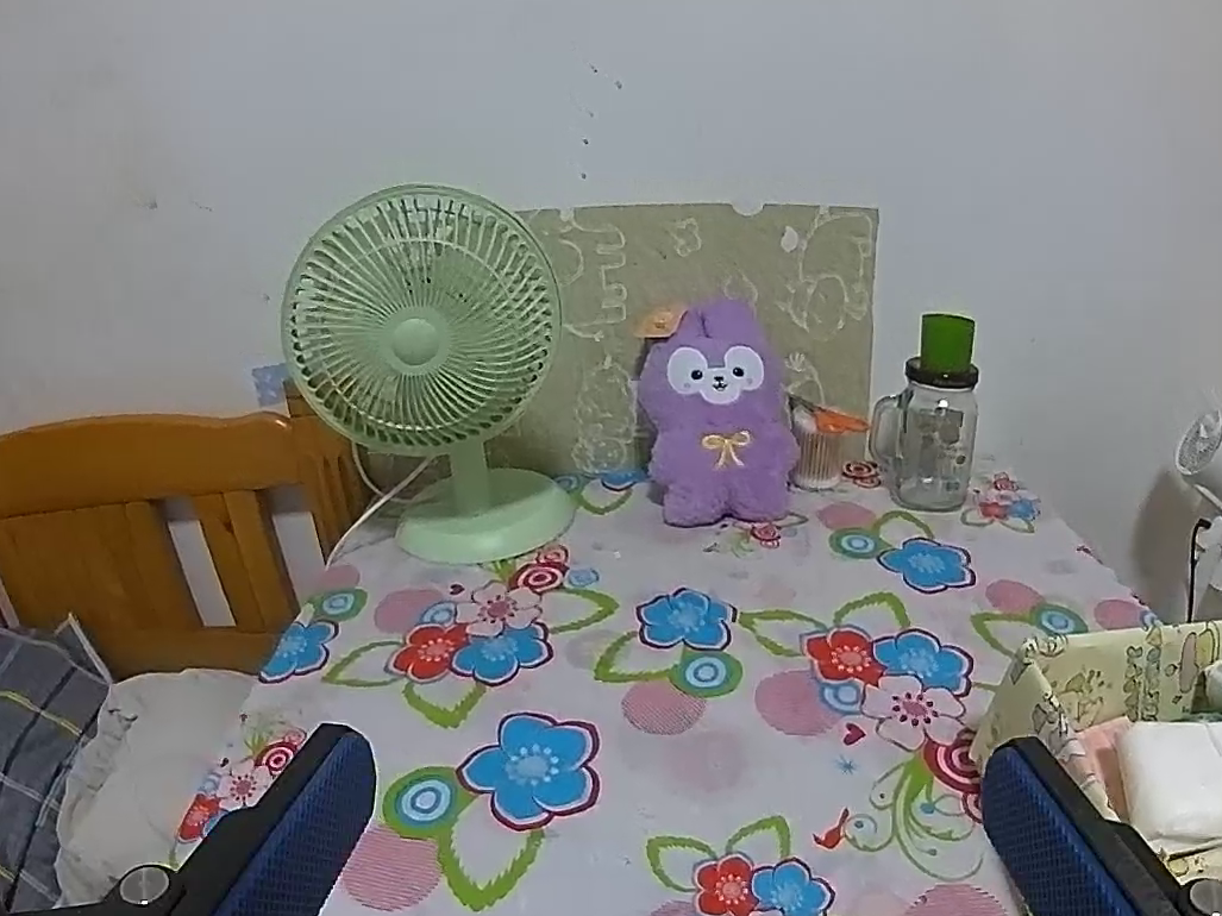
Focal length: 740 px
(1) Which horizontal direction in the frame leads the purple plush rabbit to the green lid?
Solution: Right.
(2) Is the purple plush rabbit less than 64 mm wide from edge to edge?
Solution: No.
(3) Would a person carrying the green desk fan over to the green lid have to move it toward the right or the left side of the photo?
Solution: Right.
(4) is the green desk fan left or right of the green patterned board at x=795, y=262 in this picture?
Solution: Left.
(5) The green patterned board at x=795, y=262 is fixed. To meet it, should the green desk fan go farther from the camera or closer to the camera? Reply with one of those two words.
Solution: Farther.
